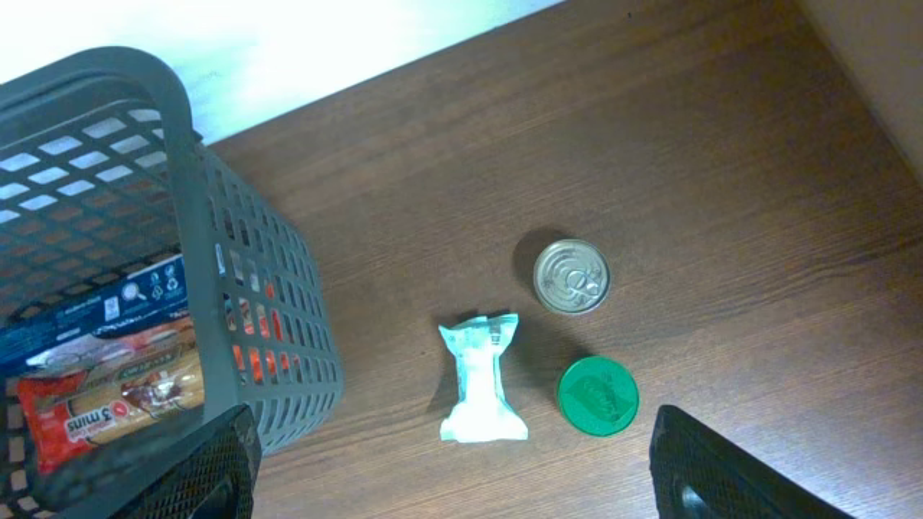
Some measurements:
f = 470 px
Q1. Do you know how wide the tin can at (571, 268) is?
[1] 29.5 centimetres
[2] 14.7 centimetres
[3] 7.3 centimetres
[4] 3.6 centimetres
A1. 3

